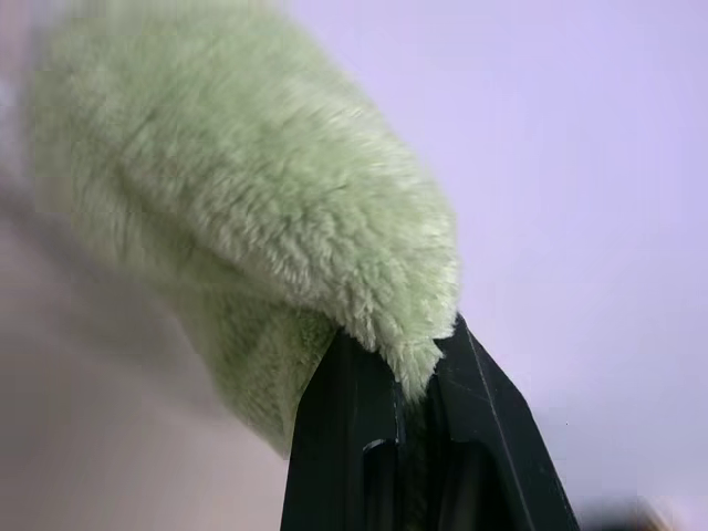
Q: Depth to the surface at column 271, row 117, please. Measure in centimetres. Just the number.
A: 7.2
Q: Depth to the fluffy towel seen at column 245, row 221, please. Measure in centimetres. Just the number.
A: 6.8
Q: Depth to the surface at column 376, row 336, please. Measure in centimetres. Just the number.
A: 6.6
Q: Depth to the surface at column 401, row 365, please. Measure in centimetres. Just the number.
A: 6.6
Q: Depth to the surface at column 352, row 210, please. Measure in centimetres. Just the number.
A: 6.7
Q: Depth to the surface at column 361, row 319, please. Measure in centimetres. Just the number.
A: 6.6
